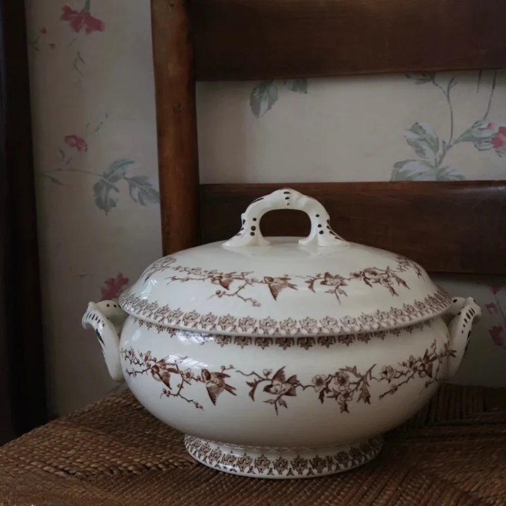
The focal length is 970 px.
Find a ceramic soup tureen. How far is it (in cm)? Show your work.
Position in the image: (282, 346)
Endpoints: (102, 346), (465, 343)
Apparent span = √((465 - 102)² + (346 - 343)²) = 363 px
True span ≈ 27.0 cm
Depth = focal length × true span / apparent span = 970 × 27.0 / 363 = 72.1 cm
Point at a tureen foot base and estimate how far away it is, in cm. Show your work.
Position in the image: (281, 458)
Endpoints: (186, 449), (374, 456)
Apparent span = √((374 - 186)² + (456 - 449)²) = 188 px
True span ≈ 14.7 cm
Depth = focal length × true span / apparent span = 970 × 14.7 / 188 = 75.8 cm
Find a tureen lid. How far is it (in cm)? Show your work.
Position in the image: (284, 282)
Endpoints: (122, 295), (446, 292)
Apparent span = √((446 - 122)² + (295 - 292)²) = 324 px
True span ≈ 24.4 cm
Depth = focal length × true span / apparent span = 970 × 24.4 / 324 = 73.0 cm
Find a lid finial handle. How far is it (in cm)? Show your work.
Position in the image: (284, 203)
Endpoints: (242, 219), (329, 221)
Apparent span = √((329 - 242)² + (221 - 219)²) = 87 px
True span ≈ 7.1 cm
Depth = focal length × true span / apparent span = 970 × 7.1 / 87 = 79.2 cm
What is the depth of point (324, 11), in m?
0.94
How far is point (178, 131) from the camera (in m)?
0.97
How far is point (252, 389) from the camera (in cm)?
69.2
